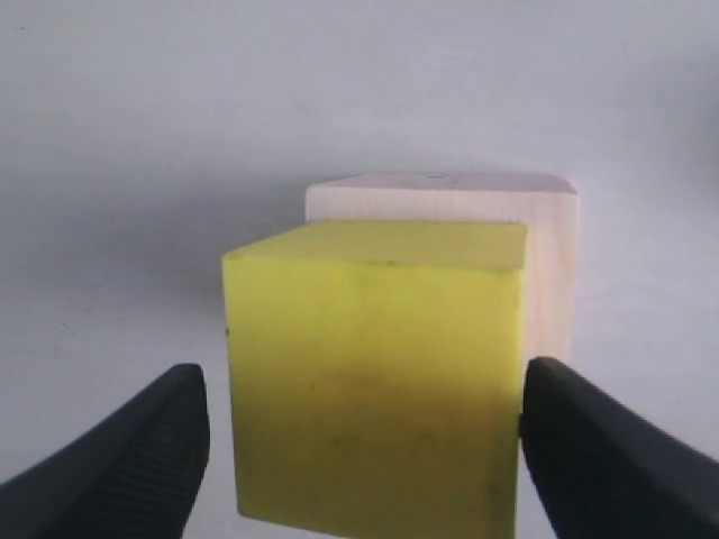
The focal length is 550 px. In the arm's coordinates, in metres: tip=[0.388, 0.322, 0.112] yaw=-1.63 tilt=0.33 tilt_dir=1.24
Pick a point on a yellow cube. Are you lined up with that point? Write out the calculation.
Yellow cube: pixel (375, 381)
Where the gripper would land: (364, 404)
Offset right in the picture: about 0.004 m
Offset up in the picture: about 0.011 m
Picture right, in the arm's axes = (cos(yaw), sin(yaw)) = (cos(-1.63), sin(-1.63)) = (-0.059, -0.998)
Picture up, in the arm's axes = (-sin(yaw), cos(yaw)) = (0.998, -0.059)
Move = offset right * picture right + offset up * picture up = 0.004 * (-0.059, -0.998) + 0.011 * (0.998, -0.059) = (0.011, -0.005) m
Goal = tip + move = (0.388, 0.322) + (0.011, -0.005) = (0.399, 0.317) m
Length of the move = sqrt(0.011^2 + (-0.005)^2) = 0.012 m
Lined up (within 0.02 m)? 0.012 < 0.02, so yes
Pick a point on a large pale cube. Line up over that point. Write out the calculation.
Large pale cube: pixel (482, 218)
Where the gripper would land: (364, 404)
Offset right in the picture: about 0.018 m
Offset up in the picture: about 0.032 m
Picture right, in the arm's axes = (cos(yaw), sin(yaw)) = (cos(-1.63), sin(-1.63)) = (-0.059, -0.998)
Picture up, in the arm's axes = (-sin(yaw), cos(yaw)) = (0.998, -0.059)
Move = offset right * picture right + offset up * picture up = 0.018 * (-0.059, -0.998) + 0.032 * (0.998, -0.059) = (0.031, -0.020) m
Goal = tip + move = (0.388, 0.322) + (0.031, -0.020) = (0.419, 0.302) m
Length of the move = sqrt(0.031^2 + (-0.020)^2) = 0.037 m
Lined up to begin with (within 0.02 m)? 0.037 >= 0.02, so no
